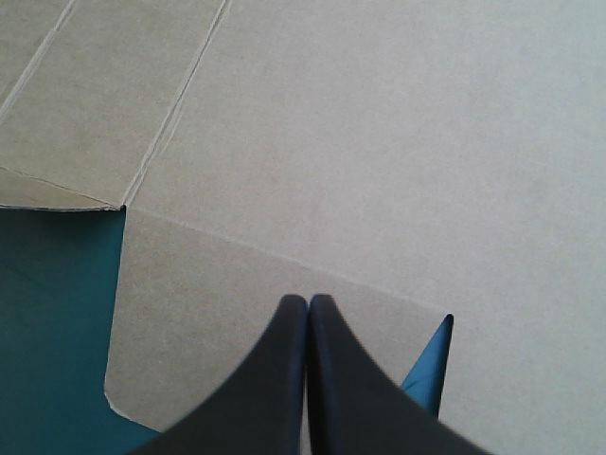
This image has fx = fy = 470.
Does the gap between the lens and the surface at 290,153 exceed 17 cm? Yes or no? yes
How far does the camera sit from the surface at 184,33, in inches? 11.7
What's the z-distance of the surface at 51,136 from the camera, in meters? 0.277
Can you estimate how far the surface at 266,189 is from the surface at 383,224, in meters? 0.067
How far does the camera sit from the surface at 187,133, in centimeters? 27.5
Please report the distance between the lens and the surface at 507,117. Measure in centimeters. 27.1
